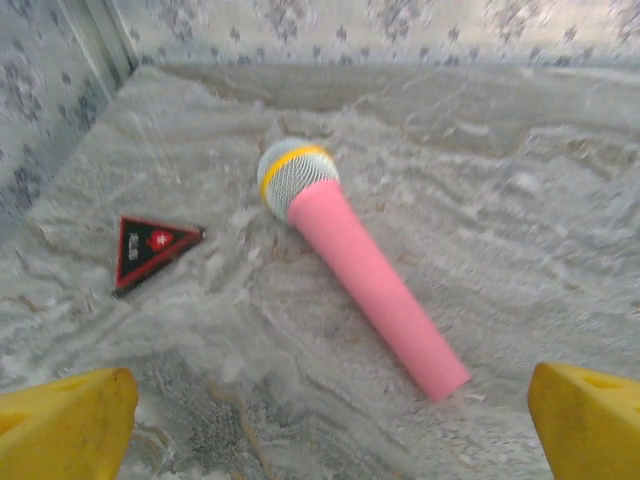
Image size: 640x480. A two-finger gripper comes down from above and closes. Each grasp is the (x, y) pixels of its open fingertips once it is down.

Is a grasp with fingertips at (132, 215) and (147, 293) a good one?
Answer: Yes

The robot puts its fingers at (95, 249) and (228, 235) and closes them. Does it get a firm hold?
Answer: Yes

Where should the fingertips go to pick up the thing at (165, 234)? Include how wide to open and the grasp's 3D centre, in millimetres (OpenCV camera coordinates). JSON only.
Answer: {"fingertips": [[102, 246], [219, 241]], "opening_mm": 79, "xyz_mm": [-109, 2, 260]}

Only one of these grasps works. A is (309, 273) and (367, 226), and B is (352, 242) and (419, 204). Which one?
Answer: A

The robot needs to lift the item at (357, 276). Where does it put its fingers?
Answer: [[319, 291], [384, 248]]

